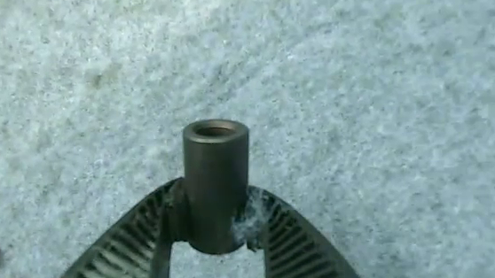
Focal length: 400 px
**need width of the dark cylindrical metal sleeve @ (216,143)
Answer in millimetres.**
17 millimetres

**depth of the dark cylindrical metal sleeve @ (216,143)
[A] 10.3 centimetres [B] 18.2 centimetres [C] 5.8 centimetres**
[A]

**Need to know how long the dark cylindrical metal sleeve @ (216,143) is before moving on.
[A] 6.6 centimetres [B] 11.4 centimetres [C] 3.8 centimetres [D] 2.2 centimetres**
[C]

